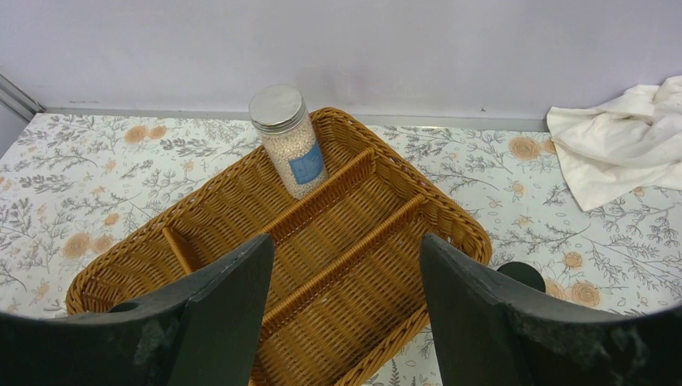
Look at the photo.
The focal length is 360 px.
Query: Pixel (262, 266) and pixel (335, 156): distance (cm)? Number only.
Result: 38.7
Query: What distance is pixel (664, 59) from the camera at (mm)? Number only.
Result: 417
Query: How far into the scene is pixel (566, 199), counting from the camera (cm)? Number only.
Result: 44.0
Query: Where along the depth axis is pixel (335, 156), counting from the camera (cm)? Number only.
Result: 51.0
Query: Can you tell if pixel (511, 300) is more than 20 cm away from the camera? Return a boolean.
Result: false
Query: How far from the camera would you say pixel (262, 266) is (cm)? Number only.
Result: 13.2
